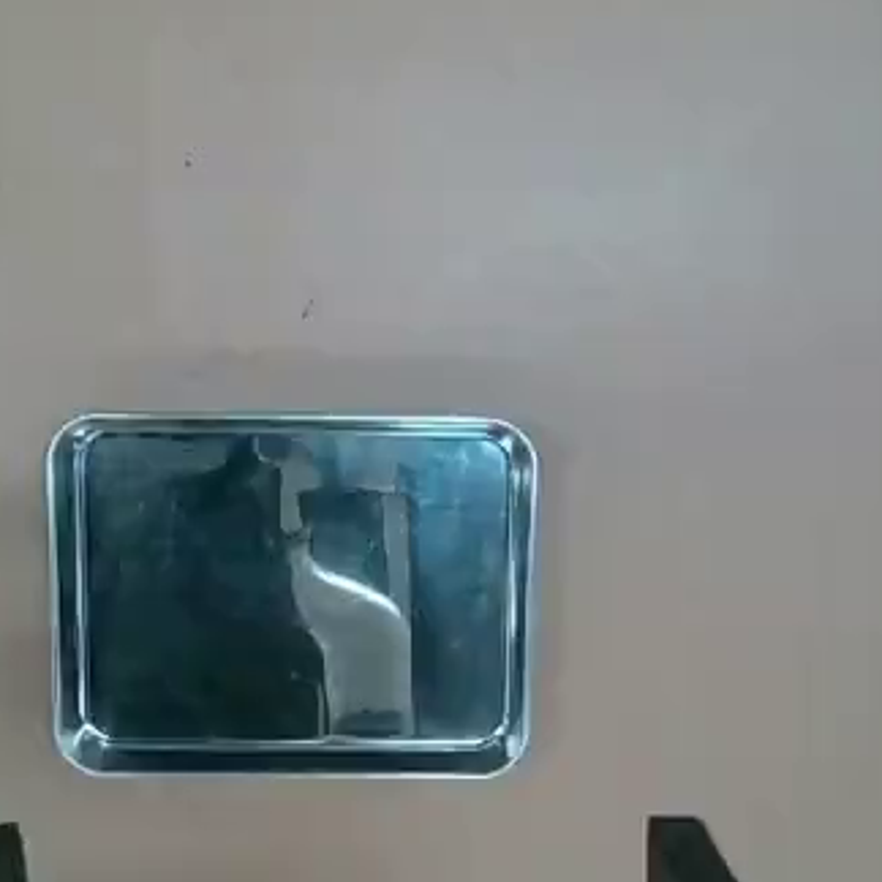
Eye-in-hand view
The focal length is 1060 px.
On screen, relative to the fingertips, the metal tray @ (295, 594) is higher.
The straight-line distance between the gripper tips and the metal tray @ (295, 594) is 0.438 metres.
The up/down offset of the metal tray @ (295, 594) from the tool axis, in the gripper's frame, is 0.073 metres down.
